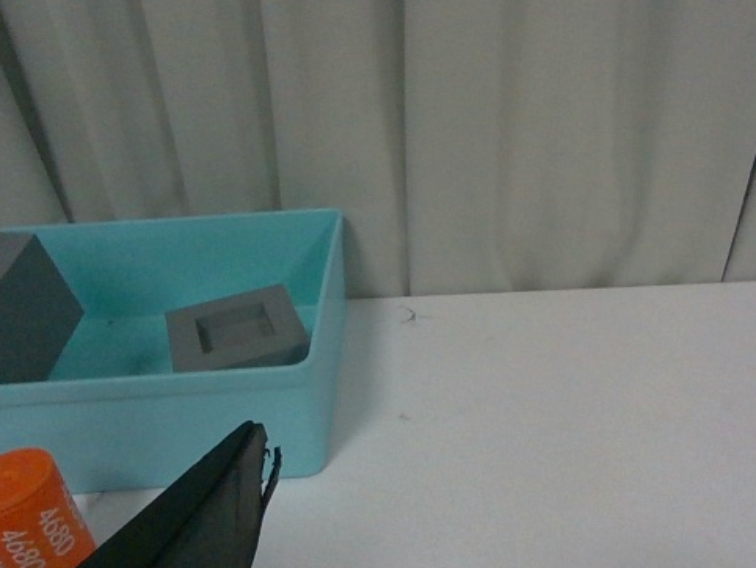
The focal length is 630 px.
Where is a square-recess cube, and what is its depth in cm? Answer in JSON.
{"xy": [245, 330], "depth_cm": 45.8}
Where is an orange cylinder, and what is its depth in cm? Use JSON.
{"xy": [14, 502], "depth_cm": 31.4}
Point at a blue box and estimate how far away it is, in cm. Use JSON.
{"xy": [123, 421], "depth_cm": 38.4}
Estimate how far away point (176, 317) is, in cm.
45.6
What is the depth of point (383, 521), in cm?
39.9
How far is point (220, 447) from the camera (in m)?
0.090
